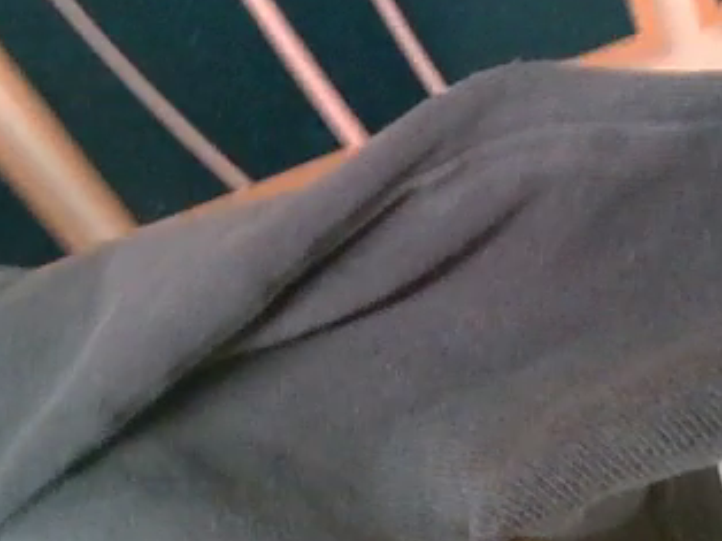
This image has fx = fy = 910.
How far apart are the point at x=562, y=12 and the point at x=309, y=74 in real space, point to point? Measure in centimetres.
Answer: 13.6 cm
How far apart are the point at x=362, y=139 and the point at x=624, y=291 in real space, point to point? Measure in centimetres.
Answer: 40.5 cm
How far apart are the point at x=408, y=307 and the point at x=431, y=31 in real space, point to point? Measure in centimetres.
Answer: 36.8 cm
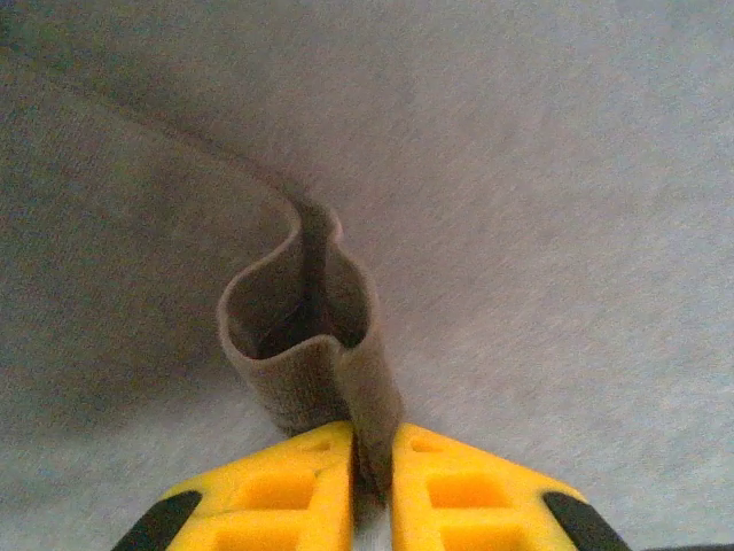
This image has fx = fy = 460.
How far apart are the point at x=154, y=94 and the point at x=270, y=39 in real space, point to point? Measure in centimetres.
Answer: 3.4 cm
How far apart are the point at x=88, y=261 and the point at x=146, y=188 in real space, point to point? Measure in centimetres.
Answer: 2.2 cm
How far apart are the point at x=54, y=423 and the point at x=99, y=176 in real space, point to point? Measure in centimetres.
Answer: 6.1 cm
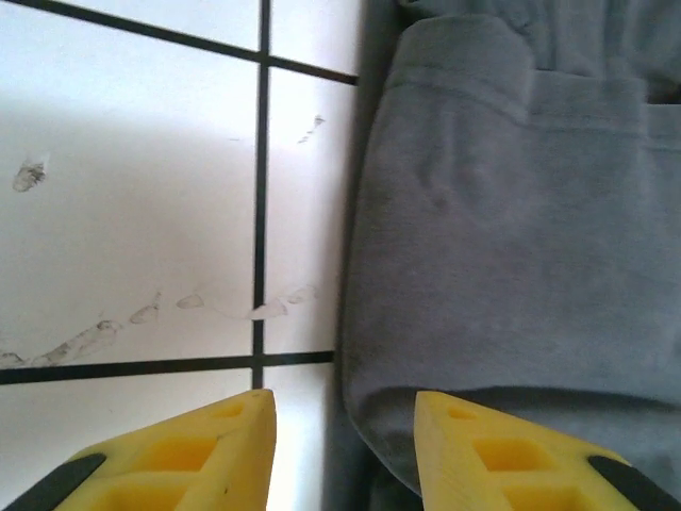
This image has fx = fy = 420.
How far apart are the point at x=326, y=262 and the point at x=451, y=181 in real space, point to point? Measure in centimetres.
Answer: 5.3 cm
How far apart are the point at x=200, y=326 and the point at x=130, y=369 in real space, point to point? Measure in centimetres.
Answer: 2.2 cm
How far apart are the point at x=465, y=121 and the point at x=593, y=330 in real space, point to point? Measure in centimetres.
Answer: 9.7 cm
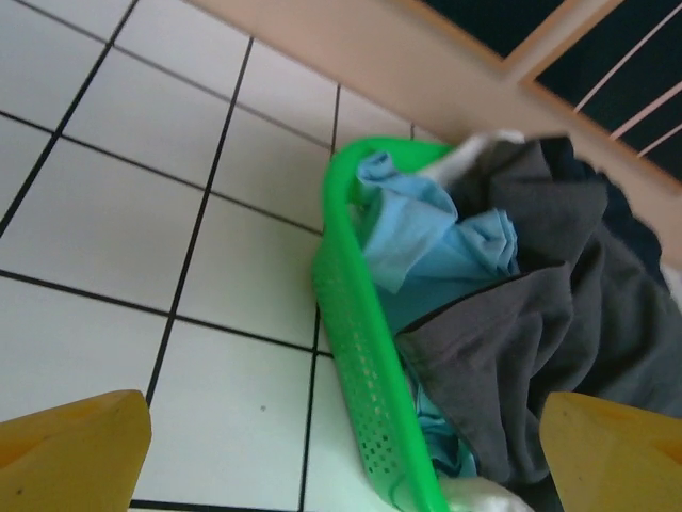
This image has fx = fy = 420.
How far apart are the point at x=347, y=357 and the point at x=203, y=179 in real space, point to point? Measure in centimetres.
Answer: 16.7 cm
How far apart are the point at x=499, y=216 and the point at x=51, y=32 in real space, point to point? Measure in centimetres.
Answer: 34.5 cm
How far apart are the point at x=649, y=97 and the point at x=658, y=428 in real space, point to point? Measure in centimetres.
Answer: 51.7 cm
